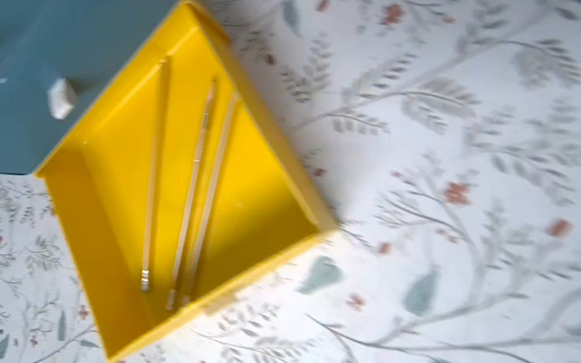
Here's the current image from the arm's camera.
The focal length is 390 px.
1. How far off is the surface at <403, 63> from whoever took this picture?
about 0.273 m
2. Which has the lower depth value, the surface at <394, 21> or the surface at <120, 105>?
the surface at <394, 21>
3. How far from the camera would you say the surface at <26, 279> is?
about 0.385 m
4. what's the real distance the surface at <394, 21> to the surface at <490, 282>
about 0.159 m
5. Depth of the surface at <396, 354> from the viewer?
about 0.263 m
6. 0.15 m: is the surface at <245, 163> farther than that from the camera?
yes
